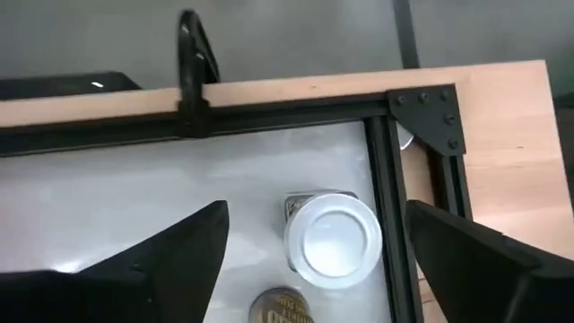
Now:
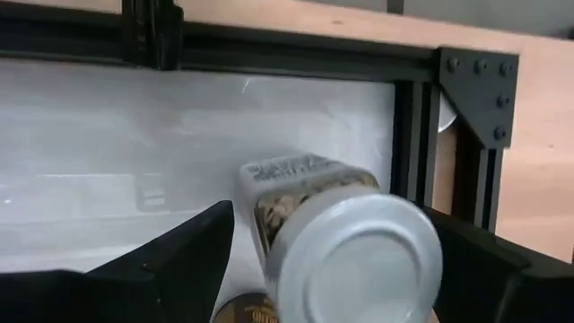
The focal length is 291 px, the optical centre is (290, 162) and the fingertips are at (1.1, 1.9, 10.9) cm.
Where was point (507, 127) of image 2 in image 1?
[458, 138]
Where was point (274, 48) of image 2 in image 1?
[272, 113]
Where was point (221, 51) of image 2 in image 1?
[238, 120]
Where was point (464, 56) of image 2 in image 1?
[407, 93]
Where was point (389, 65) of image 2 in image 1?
[355, 109]
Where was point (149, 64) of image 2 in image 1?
[192, 136]
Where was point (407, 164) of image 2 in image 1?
[379, 176]
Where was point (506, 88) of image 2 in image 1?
[449, 109]
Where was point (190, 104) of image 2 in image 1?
[224, 157]
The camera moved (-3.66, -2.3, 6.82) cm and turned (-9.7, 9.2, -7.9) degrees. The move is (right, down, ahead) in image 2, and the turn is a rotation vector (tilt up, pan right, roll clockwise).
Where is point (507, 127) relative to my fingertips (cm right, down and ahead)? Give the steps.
Same point in image 1: (458, 138)
Lens distortion: small
Without the rotation = (458, 138) rotated by (9.7, -9.2, 7.9) degrees = (408, 110)
Shift in x = 408 - 507 = -99 px
Pixels from centre = 408 - 290 = 118 px
Depth = (focal length * move right - pixels from centre * move ahead) / shift = (291 * (-3.66) - 118 * 6.82) / (-99) = (-1065.06 - 804.76) / (-99) = -1869.82 / (-99) = 18.9 cm
Right of the camera = (x - centre x) * depth / focal length = (507 - 290) * 18.9 / 291 = 14.1 cm
Down from the camera = (y - centre y) * depth / focal length = (127 - 162) * 18.9 / 291 = -2.3 cm
Offset = (right, down, depth) - fingertips = (14.1, -2.3, 18.9) - (1.1, 1.9, 10.9) = (13.0, -4.2, 8.0) cm
Would the fingertips close on that exact spot? no
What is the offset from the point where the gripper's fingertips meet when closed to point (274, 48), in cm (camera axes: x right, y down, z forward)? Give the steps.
Same point in image 1: (272, 113)
Lens distortion: small
Without the rotation = (272, 113) rotated by (9.7, -9.2, 7.9) degrees = (233, 53)
Shift in x = 233 - 274 = -41 px
Pixels from centre = 233 - 290 = -57 px
Depth = (focal length * move right - pixels from centre * move ahead) / shift = (291 * (-3.66) - (-57) * 6.82) / (-41) = (-1065.06 - (-388.74)) / (-41) = -676.32 / (-41) = 16.5 cm
Right of the camera = (x - centre x) * depth / focal length = (274 - 290) * 16.5 / 291 = -0.9 cm
Down from the camera = (y - centre y) * depth / focal length = (48 - 162) * 16.5 / 291 = -6.5 cm
Offset = (right, down, depth) - fingertips = (-0.9, -6.5, 16.5) - (1.1, 1.9, 10.9) = (-2.0, -8.4, 5.6) cm
Would the fingertips close on that exact spot? no
